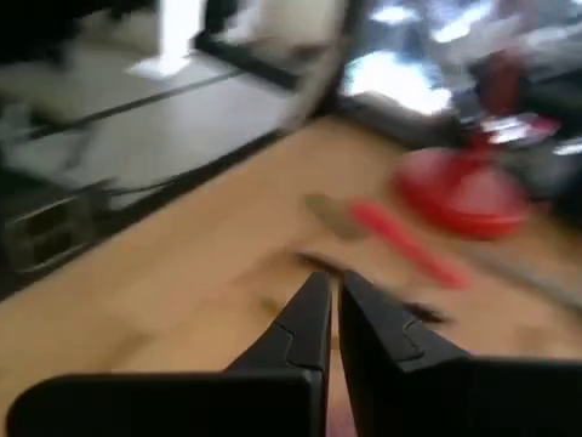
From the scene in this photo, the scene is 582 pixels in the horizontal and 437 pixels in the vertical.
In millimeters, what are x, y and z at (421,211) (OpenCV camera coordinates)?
(141, -7, 423)

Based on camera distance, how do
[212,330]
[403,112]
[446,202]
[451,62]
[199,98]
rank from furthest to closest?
[403,112]
[199,98]
[451,62]
[446,202]
[212,330]

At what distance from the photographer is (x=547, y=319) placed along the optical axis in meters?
0.34

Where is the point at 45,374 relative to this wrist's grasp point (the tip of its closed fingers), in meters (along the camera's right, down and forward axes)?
(-0.154, 0.071, 0.117)

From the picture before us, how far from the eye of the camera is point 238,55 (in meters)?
0.66

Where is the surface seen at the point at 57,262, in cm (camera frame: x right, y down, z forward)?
(-16.5, 3.1, 27.6)

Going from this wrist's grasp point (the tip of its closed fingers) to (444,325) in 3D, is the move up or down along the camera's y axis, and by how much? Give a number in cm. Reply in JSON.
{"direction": "down", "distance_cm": 6.7}

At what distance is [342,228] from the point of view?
386 millimetres

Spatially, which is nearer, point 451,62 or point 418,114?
point 451,62

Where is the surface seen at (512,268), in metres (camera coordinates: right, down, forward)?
(0.222, 0.050, 0.390)

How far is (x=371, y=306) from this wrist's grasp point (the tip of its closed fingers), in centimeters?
3.0

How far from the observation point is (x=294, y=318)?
7.5 cm

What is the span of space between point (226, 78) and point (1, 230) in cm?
46.1

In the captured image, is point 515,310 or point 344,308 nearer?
point 344,308

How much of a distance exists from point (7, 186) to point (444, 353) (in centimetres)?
29.6

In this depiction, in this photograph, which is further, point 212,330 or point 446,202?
point 446,202

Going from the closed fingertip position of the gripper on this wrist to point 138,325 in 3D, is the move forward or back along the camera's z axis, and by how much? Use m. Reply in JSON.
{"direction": "forward", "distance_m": 0.152}

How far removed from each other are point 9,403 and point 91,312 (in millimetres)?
67

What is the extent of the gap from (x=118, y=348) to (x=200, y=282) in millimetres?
75

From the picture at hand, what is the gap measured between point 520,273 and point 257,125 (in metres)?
0.35

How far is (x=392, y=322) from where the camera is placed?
0.07 metres

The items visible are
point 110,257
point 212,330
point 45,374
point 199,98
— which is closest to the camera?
point 45,374

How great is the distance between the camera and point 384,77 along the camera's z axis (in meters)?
0.58

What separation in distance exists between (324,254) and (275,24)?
596mm

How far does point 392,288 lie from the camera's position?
0.34 metres

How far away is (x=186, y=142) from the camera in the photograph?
17.73 inches

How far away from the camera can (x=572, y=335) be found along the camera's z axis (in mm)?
335
